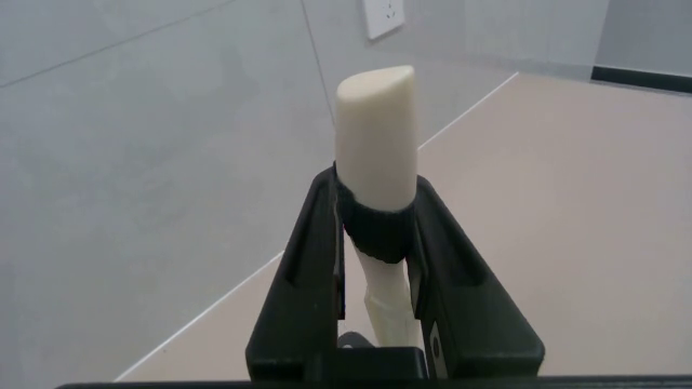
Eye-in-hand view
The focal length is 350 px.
depth from camera for the surface at (203,16)
A. 20.7 cm
B. 86.7 cm
C. 42.4 cm
D. 10.1 cm
C
depth from camera for the surface at (149,338)
A. 96.9 cm
B. 168.9 cm
C. 31.8 cm
D. 55.5 cm
D
depth from camera for the surface at (97,299)
A. 47.8 cm
B. 122.9 cm
C. 197.2 cm
D. 76.6 cm
A
depth from camera for the surface at (169,294)
A. 81.8 cm
B. 54.8 cm
B
depth from camera for the surface at (24,170)
A. 37.1 cm
B. 81.5 cm
C. 120.7 cm
D. 55.0 cm
A
depth from camera for the surface at (117,253)
A. 46.9 cm
B. 24.2 cm
A
what depth is the surface at (273,180) at
A. 84.8 cm
B. 59.3 cm
B
